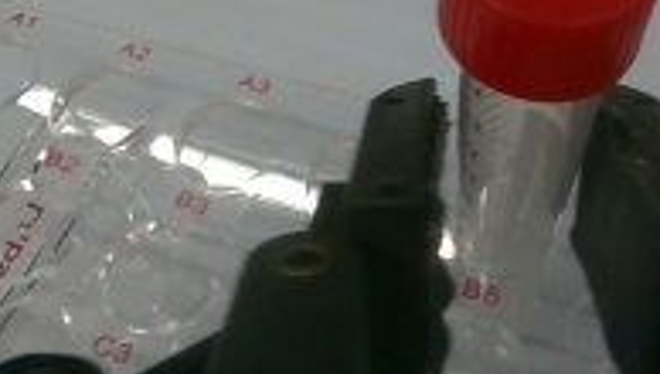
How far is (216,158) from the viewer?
0.146 m

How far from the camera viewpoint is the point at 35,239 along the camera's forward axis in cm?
15.3

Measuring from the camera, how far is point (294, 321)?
0.210ft

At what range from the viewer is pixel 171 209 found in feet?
0.487

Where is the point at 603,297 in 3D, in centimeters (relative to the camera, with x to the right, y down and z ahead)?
(3.2, 1.3, 8.4)

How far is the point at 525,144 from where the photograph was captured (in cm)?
7.3

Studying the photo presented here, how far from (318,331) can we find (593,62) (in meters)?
0.031

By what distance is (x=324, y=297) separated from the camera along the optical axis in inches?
2.61

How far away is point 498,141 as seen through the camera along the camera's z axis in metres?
0.074

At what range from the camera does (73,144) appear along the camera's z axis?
0.156 m

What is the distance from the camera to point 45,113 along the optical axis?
0.518ft

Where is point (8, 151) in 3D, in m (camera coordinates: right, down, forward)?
(-0.063, -0.008, 0.158)

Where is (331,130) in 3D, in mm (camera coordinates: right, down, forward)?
(1, -10, 132)

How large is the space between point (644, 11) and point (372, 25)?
17.5 cm

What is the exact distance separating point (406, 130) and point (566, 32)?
3.8 centimetres

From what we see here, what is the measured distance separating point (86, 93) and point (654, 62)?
0.151m
